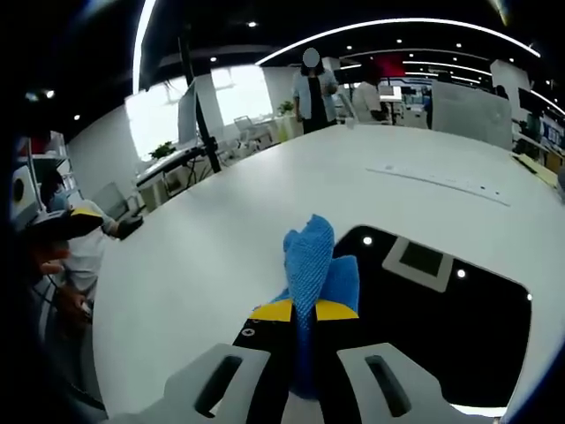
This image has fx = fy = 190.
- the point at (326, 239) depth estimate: 12.6 cm
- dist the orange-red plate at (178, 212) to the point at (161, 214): no orange-red plate visible
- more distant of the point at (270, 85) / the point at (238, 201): the point at (270, 85)
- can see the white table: yes
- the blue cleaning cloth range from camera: 11.8 cm
